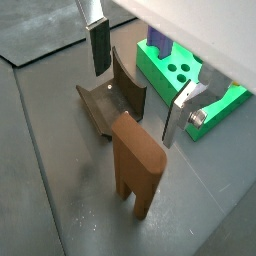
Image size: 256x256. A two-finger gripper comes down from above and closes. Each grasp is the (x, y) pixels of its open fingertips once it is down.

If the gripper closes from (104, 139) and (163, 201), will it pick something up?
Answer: Yes

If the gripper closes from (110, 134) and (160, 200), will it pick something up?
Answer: Yes

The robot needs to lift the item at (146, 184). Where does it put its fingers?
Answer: [[98, 152], [174, 173]]

